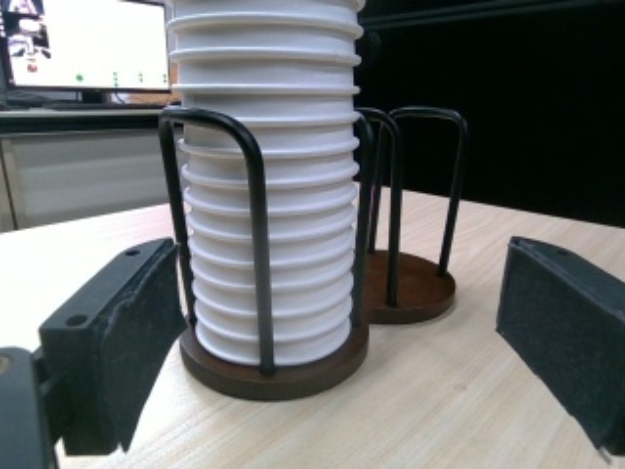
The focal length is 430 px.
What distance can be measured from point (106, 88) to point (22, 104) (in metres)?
0.326

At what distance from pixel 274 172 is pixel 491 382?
152mm

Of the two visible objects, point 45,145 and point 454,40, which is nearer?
point 454,40

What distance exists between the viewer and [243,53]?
159mm

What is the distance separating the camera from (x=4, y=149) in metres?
1.226

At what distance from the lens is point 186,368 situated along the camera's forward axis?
0.715 feet

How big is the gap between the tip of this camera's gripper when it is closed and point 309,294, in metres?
0.087

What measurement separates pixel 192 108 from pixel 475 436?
0.590 feet

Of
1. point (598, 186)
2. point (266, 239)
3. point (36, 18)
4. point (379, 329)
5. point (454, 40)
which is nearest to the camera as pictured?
point (266, 239)

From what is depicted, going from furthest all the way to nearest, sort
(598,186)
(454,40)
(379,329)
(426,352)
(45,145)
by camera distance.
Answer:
(45,145) > (454,40) > (598,186) > (379,329) > (426,352)

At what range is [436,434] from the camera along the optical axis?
0.598 ft

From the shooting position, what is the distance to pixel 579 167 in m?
0.804

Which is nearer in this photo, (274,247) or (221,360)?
(274,247)

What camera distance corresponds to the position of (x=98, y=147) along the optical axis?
1.413 m

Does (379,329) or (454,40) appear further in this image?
(454,40)

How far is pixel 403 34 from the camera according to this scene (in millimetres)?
1211

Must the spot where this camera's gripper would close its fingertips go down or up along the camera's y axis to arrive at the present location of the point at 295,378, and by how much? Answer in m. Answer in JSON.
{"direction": "down", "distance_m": 0.060}

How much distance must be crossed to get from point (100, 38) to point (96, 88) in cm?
19.0

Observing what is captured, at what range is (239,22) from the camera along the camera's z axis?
15.7cm

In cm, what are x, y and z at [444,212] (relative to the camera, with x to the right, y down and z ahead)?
(16.6, -2.8, 54.3)

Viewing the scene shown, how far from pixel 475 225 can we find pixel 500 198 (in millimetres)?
531

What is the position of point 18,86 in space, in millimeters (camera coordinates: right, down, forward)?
(-1064, -534, 1485)

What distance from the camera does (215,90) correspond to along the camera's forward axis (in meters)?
0.165

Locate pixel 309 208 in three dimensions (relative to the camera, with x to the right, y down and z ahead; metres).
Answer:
(-0.001, -0.011, 0.183)

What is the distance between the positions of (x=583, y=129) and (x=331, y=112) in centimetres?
79.9

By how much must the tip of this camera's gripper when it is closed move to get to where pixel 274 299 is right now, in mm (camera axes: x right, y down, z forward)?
(-23, 22, 80)

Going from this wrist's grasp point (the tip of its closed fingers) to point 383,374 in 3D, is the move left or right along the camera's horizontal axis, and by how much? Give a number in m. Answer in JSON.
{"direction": "right", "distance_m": 0.031}
